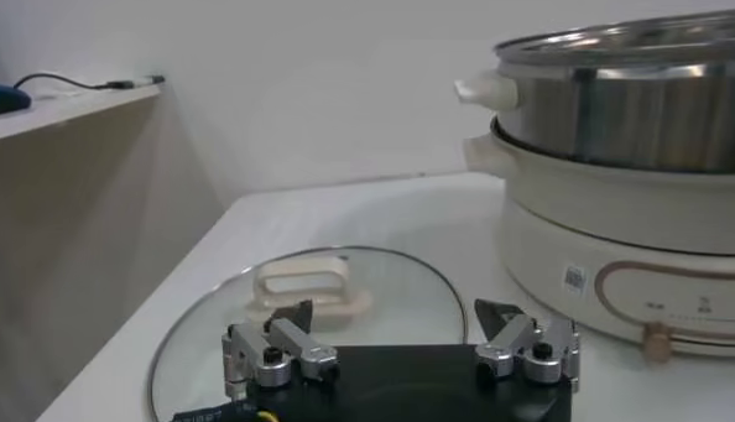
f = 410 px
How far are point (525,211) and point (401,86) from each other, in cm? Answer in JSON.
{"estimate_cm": 36.9}
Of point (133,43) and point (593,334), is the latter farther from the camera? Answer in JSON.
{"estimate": false}
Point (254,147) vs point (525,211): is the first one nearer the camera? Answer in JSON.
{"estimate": false}
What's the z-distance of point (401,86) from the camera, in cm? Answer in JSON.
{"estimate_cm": 64.9}
